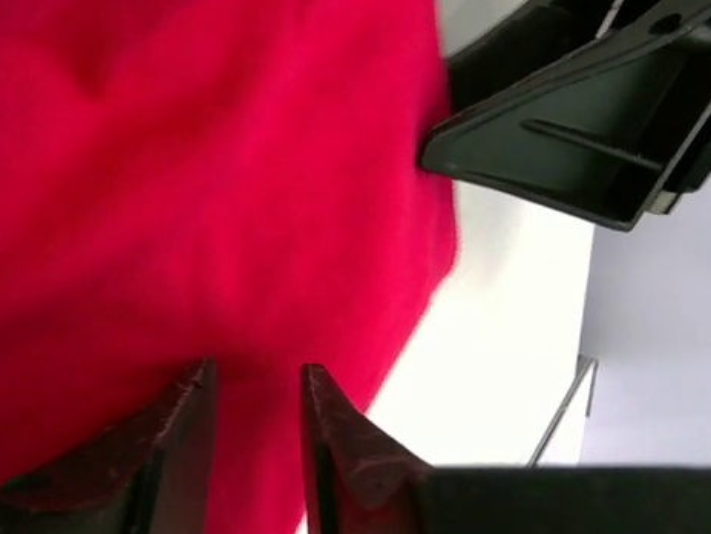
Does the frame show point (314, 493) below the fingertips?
Yes
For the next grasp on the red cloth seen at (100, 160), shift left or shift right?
Left
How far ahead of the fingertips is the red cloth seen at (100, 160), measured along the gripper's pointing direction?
Approximately 1.3 cm
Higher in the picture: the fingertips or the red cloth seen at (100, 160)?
The red cloth seen at (100, 160)
